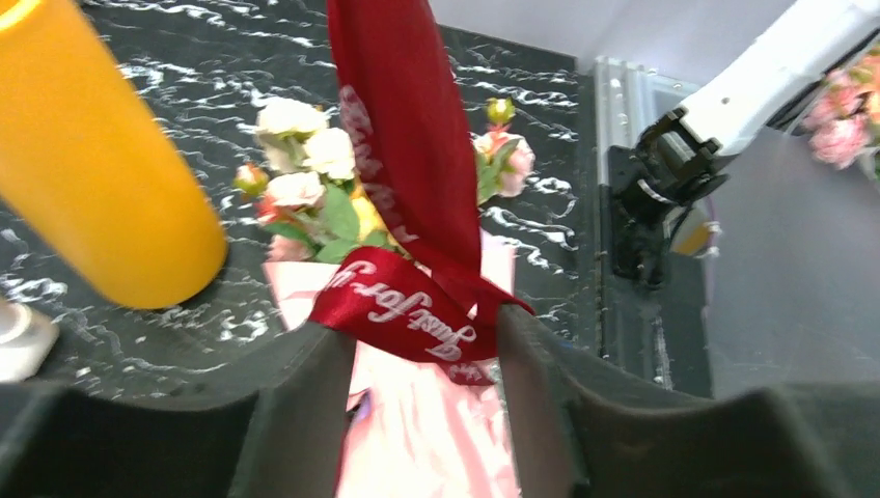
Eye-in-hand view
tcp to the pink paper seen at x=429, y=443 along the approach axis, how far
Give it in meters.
It's 0.025 m.

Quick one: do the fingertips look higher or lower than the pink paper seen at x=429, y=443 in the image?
In the image, the fingertips appear higher than the pink paper seen at x=429, y=443.

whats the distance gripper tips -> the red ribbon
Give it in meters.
Close to 0.029 m.

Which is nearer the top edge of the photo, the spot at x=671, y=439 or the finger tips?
The finger tips are closer to the top edge than the spot at x=671, y=439.

